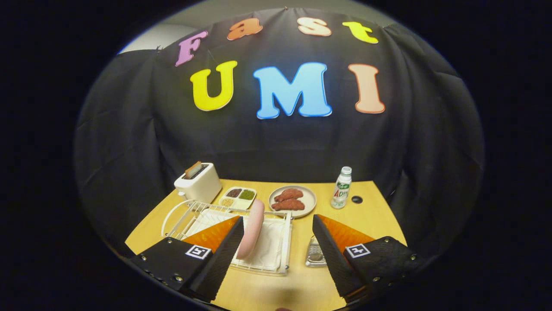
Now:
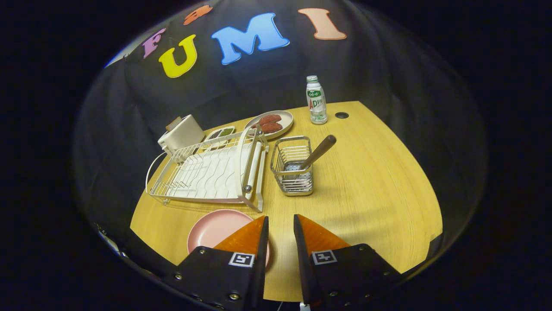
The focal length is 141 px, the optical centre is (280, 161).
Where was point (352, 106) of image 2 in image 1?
[367, 189]
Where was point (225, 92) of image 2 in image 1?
[253, 150]
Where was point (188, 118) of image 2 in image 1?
[210, 168]
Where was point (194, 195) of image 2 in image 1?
hidden
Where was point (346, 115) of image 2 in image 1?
[361, 199]
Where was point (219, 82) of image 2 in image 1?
[250, 138]
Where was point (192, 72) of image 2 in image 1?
[223, 112]
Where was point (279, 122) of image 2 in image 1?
[301, 199]
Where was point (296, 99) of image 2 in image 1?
[319, 176]
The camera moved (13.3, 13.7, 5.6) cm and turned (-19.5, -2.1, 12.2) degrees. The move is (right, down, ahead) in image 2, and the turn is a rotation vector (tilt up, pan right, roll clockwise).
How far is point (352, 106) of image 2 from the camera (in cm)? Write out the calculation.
Match in image 1: (367, 189)
Lens distortion: too large to triangulate
Depth by eye ≈ 54.0 cm
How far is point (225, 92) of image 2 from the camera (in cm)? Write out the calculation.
Match in image 1: (253, 150)
Lens distortion: too large to triangulate
Depth by eye ≈ 61.1 cm
